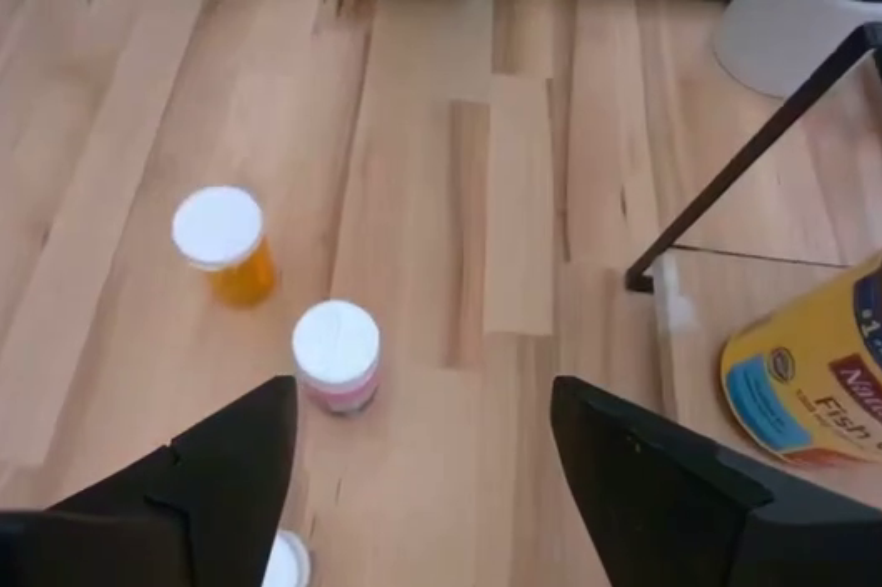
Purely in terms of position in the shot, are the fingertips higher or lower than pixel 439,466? higher
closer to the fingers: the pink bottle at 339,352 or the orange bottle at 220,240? pink bottle
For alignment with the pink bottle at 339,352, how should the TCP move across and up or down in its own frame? 2.9 cm left, then 4.6 cm down
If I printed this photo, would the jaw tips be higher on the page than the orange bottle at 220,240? no
